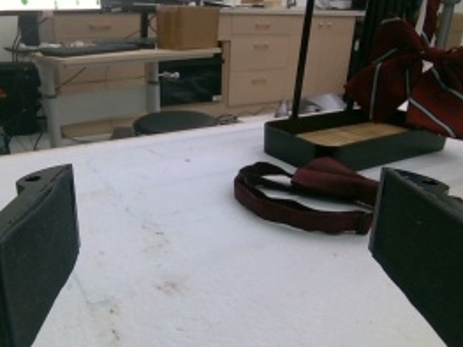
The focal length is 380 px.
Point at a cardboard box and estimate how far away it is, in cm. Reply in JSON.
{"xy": [187, 23], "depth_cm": 161.5}
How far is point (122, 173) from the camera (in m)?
0.36
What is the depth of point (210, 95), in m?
3.04
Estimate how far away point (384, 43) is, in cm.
43.5
